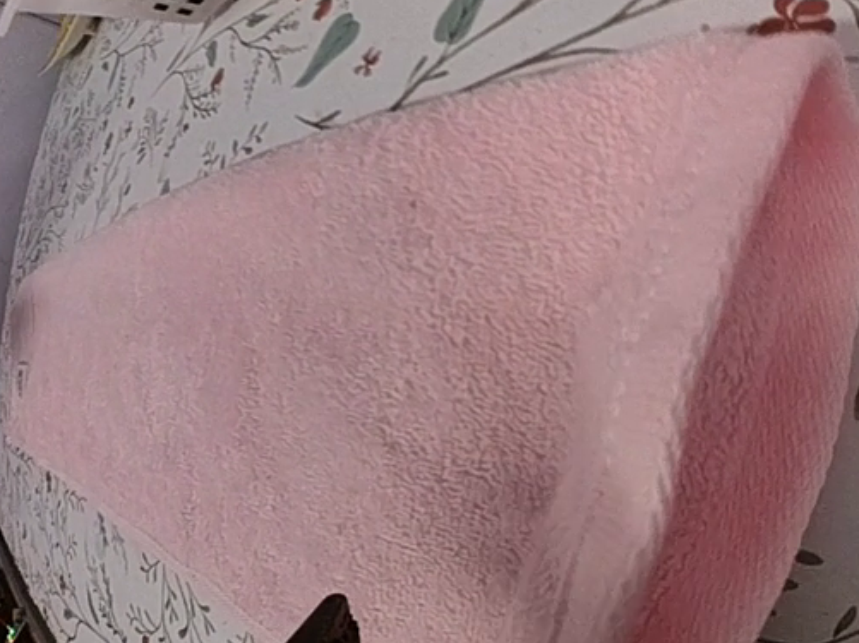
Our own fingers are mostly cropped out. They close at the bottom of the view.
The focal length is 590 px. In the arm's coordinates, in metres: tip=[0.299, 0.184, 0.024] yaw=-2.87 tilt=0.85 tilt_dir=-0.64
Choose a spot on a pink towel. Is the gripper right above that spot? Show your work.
Pink towel: at (482, 366)
Spot straight below the gripper: (529, 604)
Error right in the image ≈ -0.010 m
Error up in the image ≈ 0.047 m
Image right, in the arm's axes = (cos(yaw), sin(yaw)) = (cos(-2.87), sin(-2.87)) = (-0.963, -0.268)
Image up, in the arm's axes = (-sin(yaw), cos(yaw)) = (0.268, -0.963)
Move = error right × image right + error up × image up = -0.010 × (-0.963, -0.268) + 0.047 × (0.268, -0.963) = (0.022, -0.043) m
Goal = tip + move = (0.299, 0.184) + (0.022, -0.043) = (0.321, 0.141) m
Length of the move = √(0.022² + (-0.043)²) = 0.048 m
Lined up (within 0.02 m)? 0.048 ≥ 0.02, so no
